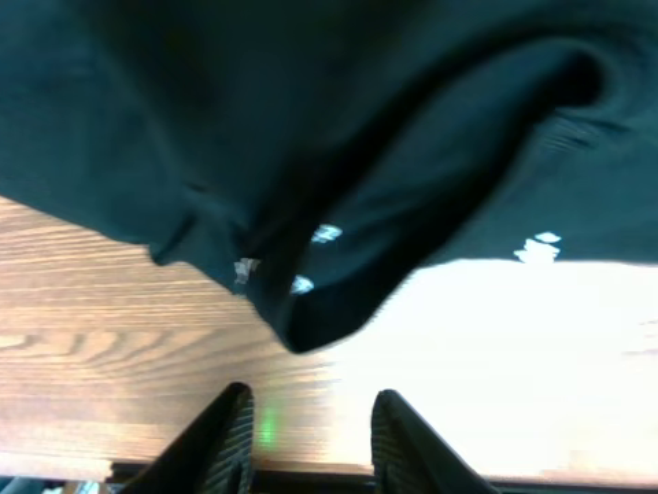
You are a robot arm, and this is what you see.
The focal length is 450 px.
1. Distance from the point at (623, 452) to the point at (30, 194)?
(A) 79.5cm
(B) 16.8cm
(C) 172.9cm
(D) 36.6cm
(D)
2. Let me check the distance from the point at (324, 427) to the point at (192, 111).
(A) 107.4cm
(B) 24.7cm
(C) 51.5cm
(B)
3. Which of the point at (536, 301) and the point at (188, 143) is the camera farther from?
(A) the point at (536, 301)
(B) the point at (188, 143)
(A)
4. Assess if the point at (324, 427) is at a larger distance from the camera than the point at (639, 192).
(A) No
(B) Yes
(B)
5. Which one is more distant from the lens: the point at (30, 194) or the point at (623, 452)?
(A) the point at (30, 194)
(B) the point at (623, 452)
(B)
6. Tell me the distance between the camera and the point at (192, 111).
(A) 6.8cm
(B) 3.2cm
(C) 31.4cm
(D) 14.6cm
(D)
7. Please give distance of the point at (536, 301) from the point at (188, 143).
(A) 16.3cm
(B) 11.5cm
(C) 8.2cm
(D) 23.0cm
(A)
